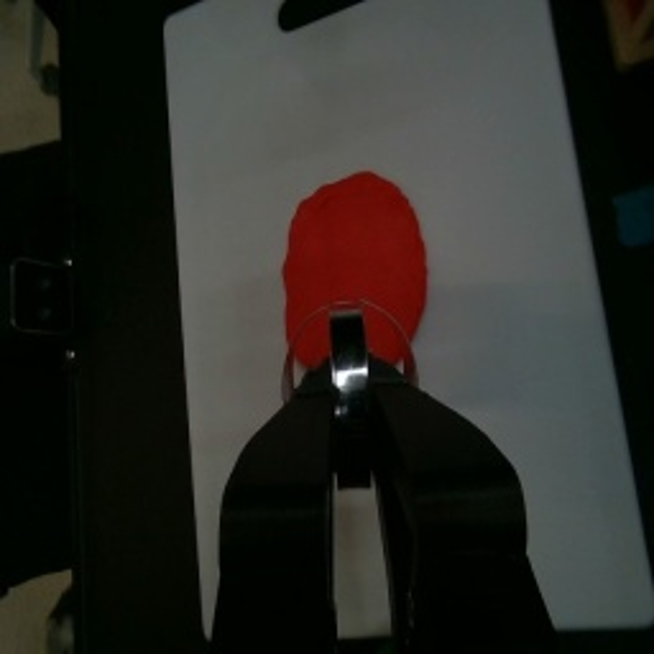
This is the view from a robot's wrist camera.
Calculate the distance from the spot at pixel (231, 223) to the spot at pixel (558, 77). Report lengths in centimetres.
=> 23.2 centimetres
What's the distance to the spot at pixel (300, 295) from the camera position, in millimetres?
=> 272 millimetres
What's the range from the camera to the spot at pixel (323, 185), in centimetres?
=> 28.4 centimetres
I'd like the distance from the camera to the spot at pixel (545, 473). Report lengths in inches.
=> 9.0 inches
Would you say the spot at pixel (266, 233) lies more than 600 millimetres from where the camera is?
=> no
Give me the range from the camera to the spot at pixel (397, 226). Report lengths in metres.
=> 0.261 metres
